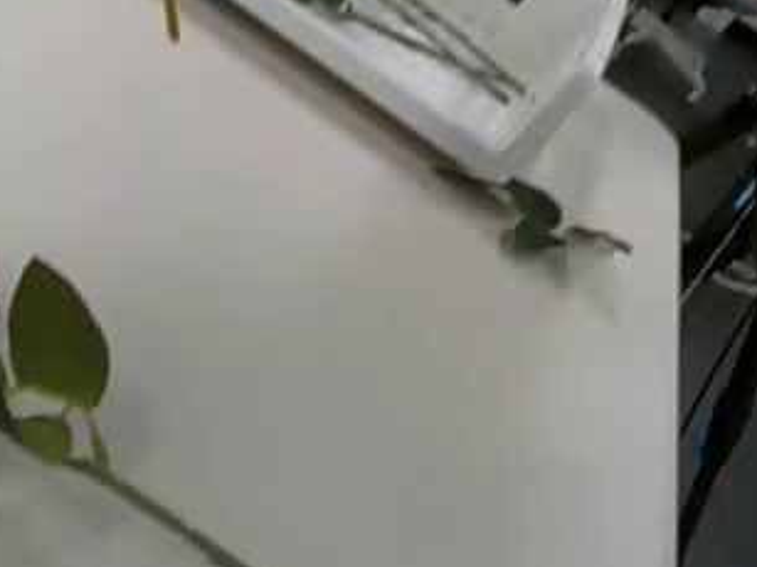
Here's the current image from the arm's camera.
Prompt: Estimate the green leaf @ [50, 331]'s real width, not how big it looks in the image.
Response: 3.8 cm

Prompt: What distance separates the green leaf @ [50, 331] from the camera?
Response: 32.9 cm

